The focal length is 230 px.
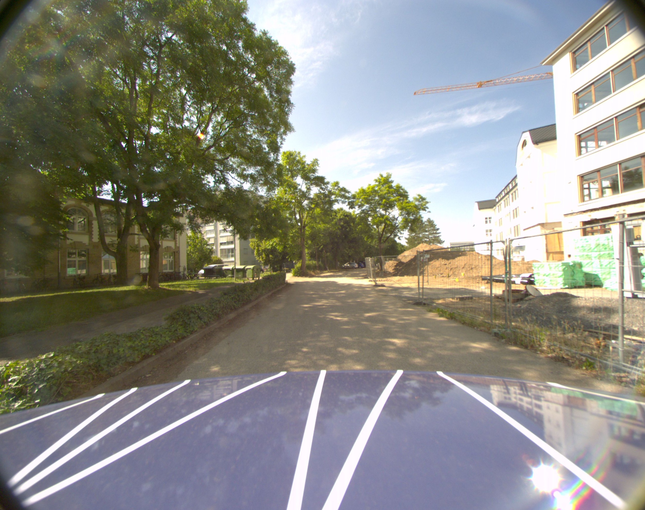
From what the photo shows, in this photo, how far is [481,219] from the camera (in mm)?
71286

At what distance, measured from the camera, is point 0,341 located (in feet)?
16.4

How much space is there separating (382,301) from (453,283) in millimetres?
8459

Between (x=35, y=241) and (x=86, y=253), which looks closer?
(x=35, y=241)

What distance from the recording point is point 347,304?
9.60m

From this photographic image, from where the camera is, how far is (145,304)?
9.08 metres

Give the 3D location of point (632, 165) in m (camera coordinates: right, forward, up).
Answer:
(24.25, 17.78, 7.24)

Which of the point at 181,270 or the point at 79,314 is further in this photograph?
the point at 181,270

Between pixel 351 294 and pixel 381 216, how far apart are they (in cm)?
1462

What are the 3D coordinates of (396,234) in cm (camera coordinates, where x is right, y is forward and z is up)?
(896, 2777, 281)

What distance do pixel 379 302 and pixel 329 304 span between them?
223 centimetres

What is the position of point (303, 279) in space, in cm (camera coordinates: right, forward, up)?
(-215, 2384, -227)

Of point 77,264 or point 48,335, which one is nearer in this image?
point 48,335

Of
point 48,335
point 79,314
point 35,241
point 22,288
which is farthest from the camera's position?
point 22,288

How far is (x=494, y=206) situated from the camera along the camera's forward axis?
67.8 metres

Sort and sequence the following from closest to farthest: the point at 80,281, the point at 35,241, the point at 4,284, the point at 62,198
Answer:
the point at 62,198, the point at 35,241, the point at 4,284, the point at 80,281

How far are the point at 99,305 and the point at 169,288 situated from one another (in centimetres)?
615

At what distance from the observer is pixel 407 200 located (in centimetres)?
2541

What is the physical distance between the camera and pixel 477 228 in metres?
78.0

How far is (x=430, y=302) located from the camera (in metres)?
8.42

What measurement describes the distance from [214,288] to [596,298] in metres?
19.1

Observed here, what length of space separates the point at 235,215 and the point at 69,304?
816 cm

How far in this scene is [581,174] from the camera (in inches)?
792
